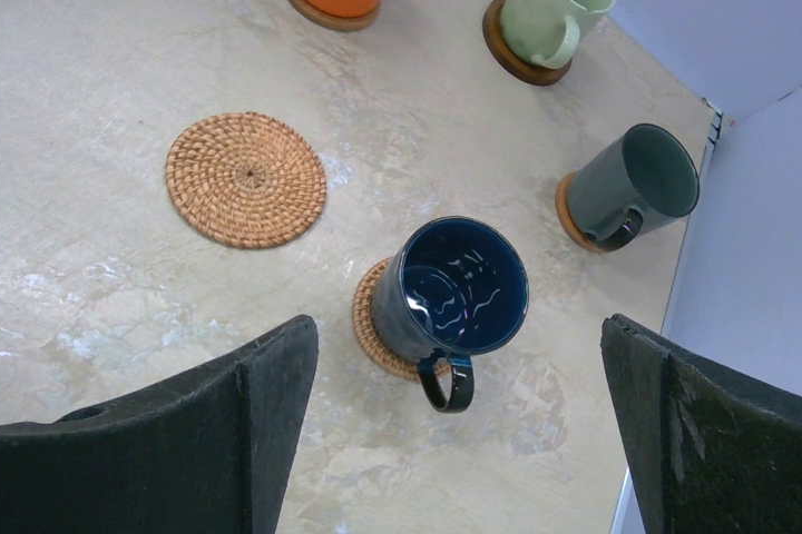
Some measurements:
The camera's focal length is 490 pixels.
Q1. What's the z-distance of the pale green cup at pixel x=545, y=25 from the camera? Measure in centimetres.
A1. Roughly 45.5 centimetres from the viewpoint.

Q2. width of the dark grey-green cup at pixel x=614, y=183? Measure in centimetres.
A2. It measures about 11.4 centimetres.

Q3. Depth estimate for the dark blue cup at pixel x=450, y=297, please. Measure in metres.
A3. Maybe 0.379 metres.

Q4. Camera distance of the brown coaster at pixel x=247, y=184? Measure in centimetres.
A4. Somewhere near 34.5 centimetres.

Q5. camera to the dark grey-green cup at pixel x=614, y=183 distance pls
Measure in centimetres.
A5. It's about 40.7 centimetres away.

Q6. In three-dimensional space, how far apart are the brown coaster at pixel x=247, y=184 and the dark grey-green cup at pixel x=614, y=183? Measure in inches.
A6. That's roughly 11.4 inches.

